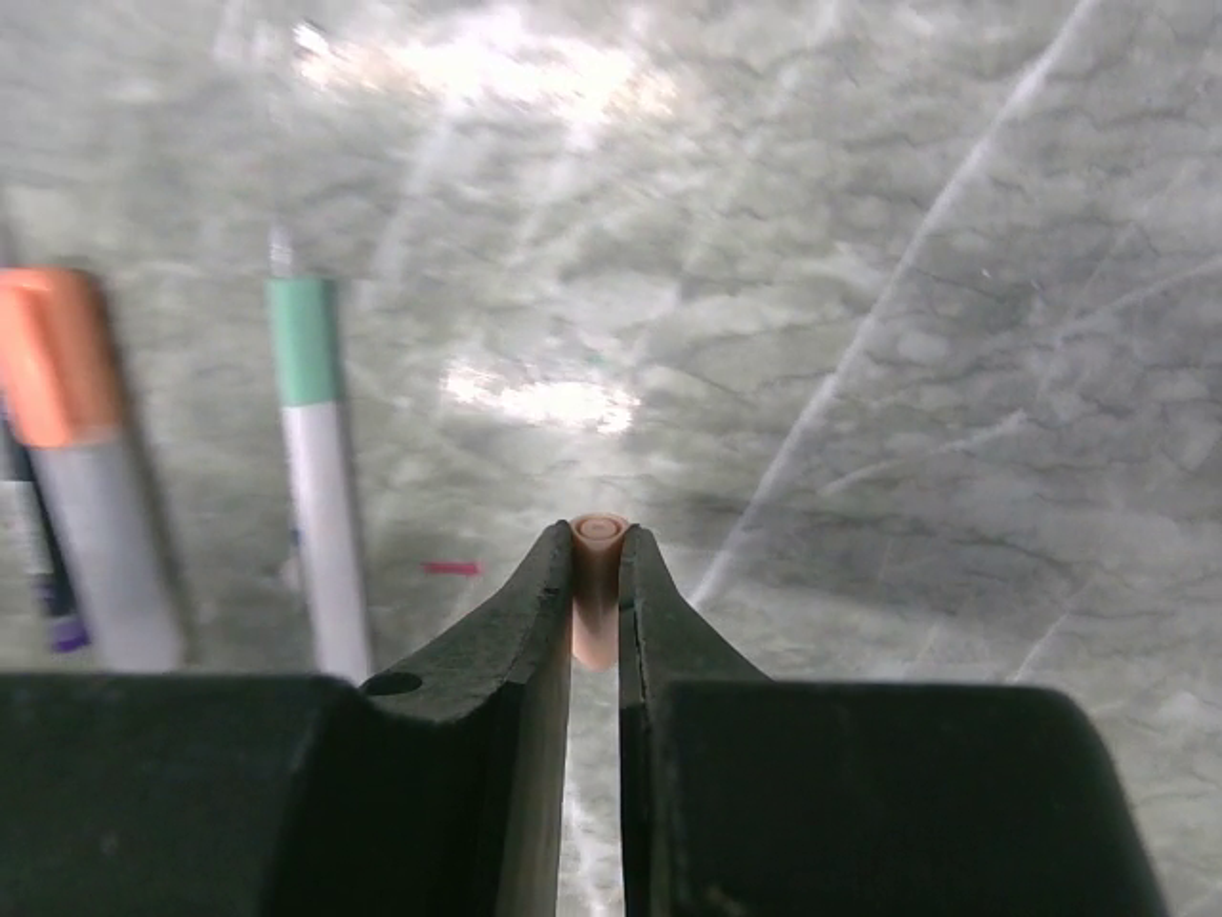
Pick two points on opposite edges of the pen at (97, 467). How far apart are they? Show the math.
True size ≈ 2.5 cm
Opposite edges: (41, 481), (134, 459)
Size in pixels = √((134 - 41)² + (481 - 459)²) = 96 px
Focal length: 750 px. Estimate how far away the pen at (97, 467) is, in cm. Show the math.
Depth = focal length · true size / size in pixels = 750 · 2.5 / 96 = 19.5 cm
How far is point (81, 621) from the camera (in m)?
0.233
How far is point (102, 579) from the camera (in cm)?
21.3
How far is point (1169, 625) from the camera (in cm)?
16.9
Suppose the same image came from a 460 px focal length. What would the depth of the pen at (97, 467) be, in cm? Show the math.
Depth = focal length · true size / size in pixels = 460 · 2.5 / 96 = 12.0 cm
